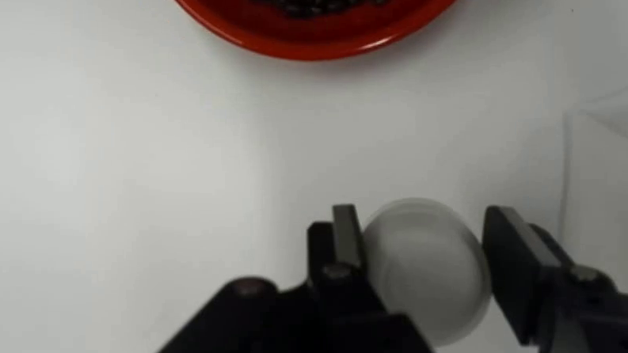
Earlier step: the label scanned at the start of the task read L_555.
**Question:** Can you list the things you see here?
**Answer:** I can see a red dish with small dark pieces in it, a round whitish object, black gripper fingers, and part of a pale object at the right edge, all on a white surface.

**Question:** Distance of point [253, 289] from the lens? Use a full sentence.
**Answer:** The camera is separated from point [253, 289] by 4.6 inches.

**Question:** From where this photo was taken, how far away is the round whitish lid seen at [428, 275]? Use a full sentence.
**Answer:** The estimated depth of the round whitish lid seen at [428, 275] from the camera is 6.1 inches.

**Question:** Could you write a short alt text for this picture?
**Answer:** View from above of a black gripper around a round pale object on a white surface, with part of a red dish nearby.

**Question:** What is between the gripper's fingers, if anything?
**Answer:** A round whitish object that looks like a lid or the top of a container is between the fingers.

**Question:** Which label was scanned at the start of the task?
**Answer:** The label scanned at the start was L_555.

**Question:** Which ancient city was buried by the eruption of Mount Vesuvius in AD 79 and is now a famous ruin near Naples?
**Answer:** Pompeii was buried by that eruption.

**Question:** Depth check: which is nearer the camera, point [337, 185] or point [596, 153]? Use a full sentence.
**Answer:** In the comparison between point [337, 185] and point [596, 153], the closer to the camera is point [596, 153].

